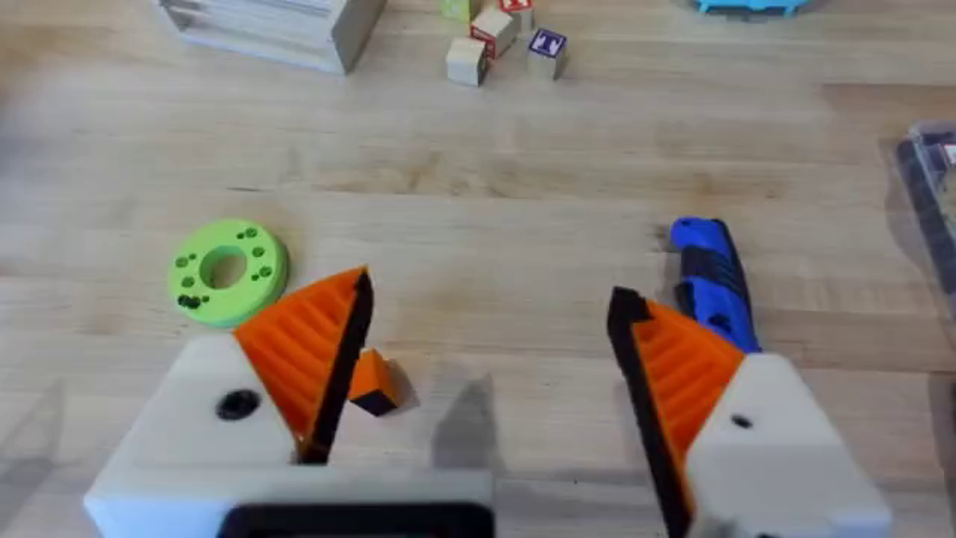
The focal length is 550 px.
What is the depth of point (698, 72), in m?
0.523
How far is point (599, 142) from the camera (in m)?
0.494
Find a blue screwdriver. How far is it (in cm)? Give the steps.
Location: (714, 277)
Edges: (676, 294), (744, 279)
Apparent span = √((744 - 676)² + (294 - 279)²) = 70 px
Actual span ≈ 5.0 cm
Depth = focal length × actual span / apparent span = 550 × 5.0 / 70 = 39.3 cm
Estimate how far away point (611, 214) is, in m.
0.465
